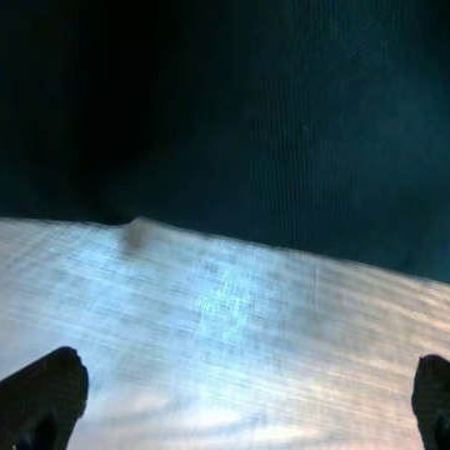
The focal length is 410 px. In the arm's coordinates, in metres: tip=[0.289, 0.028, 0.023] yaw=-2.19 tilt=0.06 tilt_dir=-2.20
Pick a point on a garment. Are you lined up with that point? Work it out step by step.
Garment: at (405, 136)
Spot straight below the gripper: (240, 286)
Error right in the image ≈ 0.044 m
Error up in the image ≈ 0.047 m
Image right, in the arm's axes = (cos(yaw), sin(yaw)) = (cos(-2.19), sin(-2.19)) = (-0.580, -0.814)
Image up, in the arm's axes = (-sin(yaw), cos(yaw)) = (0.814, -0.580)
Move = error right × image right + error up × image up = 0.044 × (-0.580, -0.814) + 0.047 × (0.814, -0.580) = (0.013, -0.063) m
Target = tip + move = (0.289, 0.028) + (0.013, -0.063) = (0.302, -0.035) m
Length of the move = √(0.013² + (-0.063)²) = 0.064 m
Lined up (within 0.02 m)? 0.064 ≥ 0.02, so no
